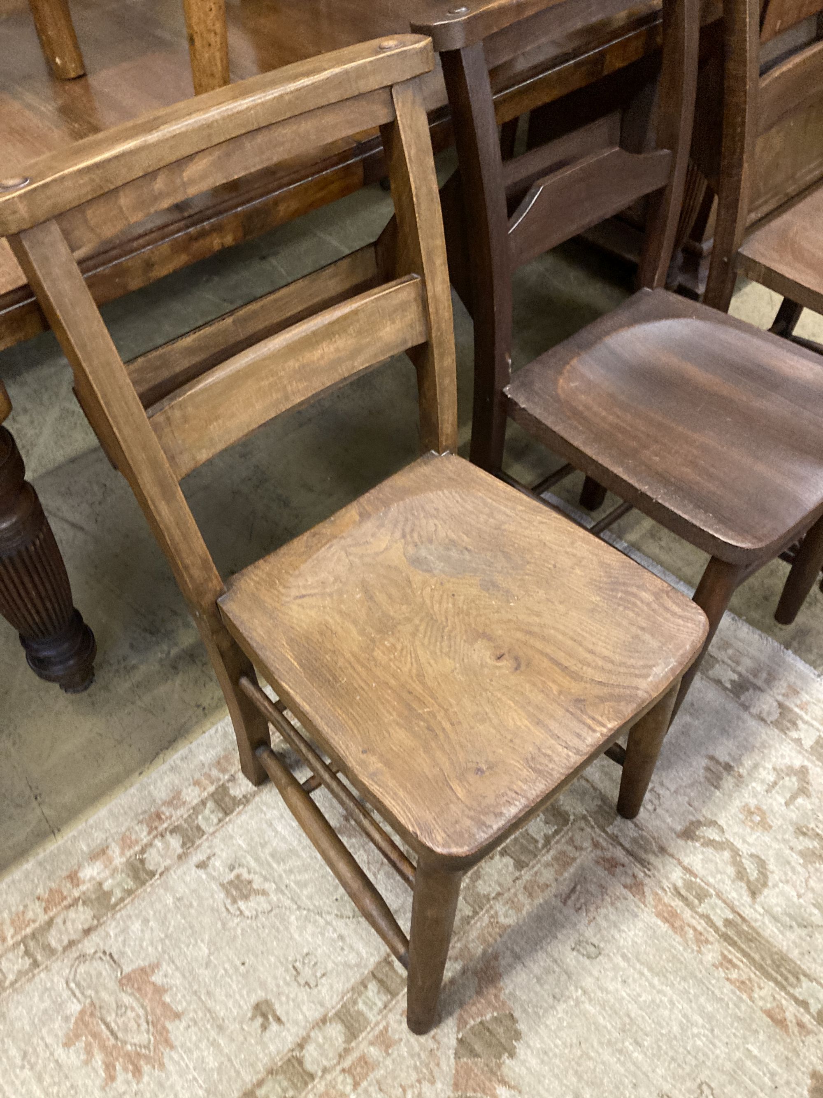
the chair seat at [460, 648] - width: 37.9cm.
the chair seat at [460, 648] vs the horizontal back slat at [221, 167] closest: The horizontal back slat.
